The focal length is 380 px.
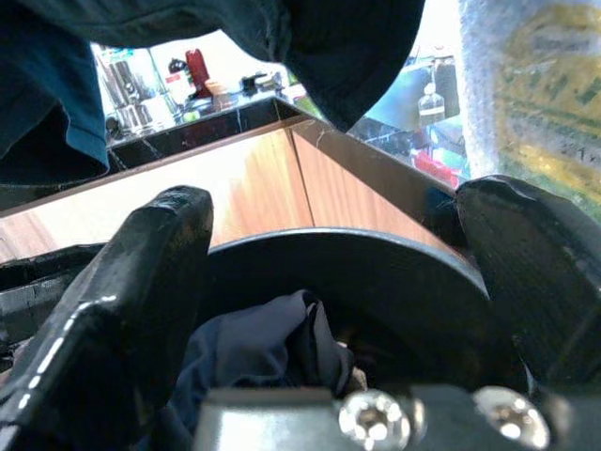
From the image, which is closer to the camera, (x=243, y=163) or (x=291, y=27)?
(x=291, y=27)

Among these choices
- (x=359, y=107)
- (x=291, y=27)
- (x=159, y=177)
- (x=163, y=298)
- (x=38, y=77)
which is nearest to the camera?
(x=163, y=298)

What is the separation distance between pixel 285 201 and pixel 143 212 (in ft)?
4.333

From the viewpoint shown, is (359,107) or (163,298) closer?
(163,298)

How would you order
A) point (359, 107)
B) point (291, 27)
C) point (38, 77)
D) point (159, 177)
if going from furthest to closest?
point (159, 177), point (38, 77), point (359, 107), point (291, 27)

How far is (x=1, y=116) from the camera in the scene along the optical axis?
0.322 meters

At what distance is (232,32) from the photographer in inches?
6.95

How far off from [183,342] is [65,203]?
1.455 metres

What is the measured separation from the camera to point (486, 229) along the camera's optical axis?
0.085 m

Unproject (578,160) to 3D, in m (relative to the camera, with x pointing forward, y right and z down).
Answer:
(0.178, 0.135, -0.029)

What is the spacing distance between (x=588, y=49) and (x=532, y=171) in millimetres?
67

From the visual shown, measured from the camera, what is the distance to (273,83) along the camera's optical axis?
1547 mm

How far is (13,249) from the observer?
133.3 centimetres

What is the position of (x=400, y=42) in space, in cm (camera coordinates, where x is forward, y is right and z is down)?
(18.0, 5.0, -8.6)

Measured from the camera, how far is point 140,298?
0.058 meters

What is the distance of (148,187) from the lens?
4.281ft

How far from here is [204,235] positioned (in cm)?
8.6

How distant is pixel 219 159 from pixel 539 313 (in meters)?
1.289

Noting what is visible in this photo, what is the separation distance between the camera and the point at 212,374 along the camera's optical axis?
0.967 feet

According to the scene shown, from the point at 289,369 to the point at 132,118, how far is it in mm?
1381

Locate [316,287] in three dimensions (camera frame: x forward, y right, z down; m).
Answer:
(0.411, 0.021, 0.073)

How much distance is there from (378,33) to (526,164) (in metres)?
0.118

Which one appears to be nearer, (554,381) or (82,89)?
(554,381)
